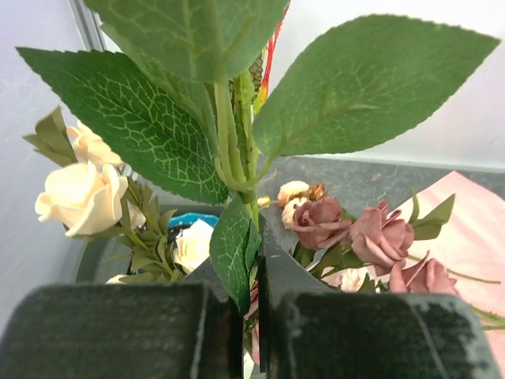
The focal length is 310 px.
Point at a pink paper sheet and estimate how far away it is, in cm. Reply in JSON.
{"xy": [469, 245], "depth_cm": 70.1}
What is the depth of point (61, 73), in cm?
7.9
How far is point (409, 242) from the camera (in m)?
0.203
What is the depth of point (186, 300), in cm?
3.3
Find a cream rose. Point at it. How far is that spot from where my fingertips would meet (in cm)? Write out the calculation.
Where the fingertips would meet: at (253, 229), depth ≈ 14.9 cm
Cream rose: at (81, 197), depth ≈ 15.8 cm
Ahead = object depth - fingertip depth = 15.8 - 14.9 = 0.9 cm
Right of the fingertips ≈ -8.9 cm
Down from the fingertips ≈ -1.5 cm
Distance = √(ahead² + right² + down²) = √(0.9² + (-8.9)² + (-1.5)²) = 9.1 cm
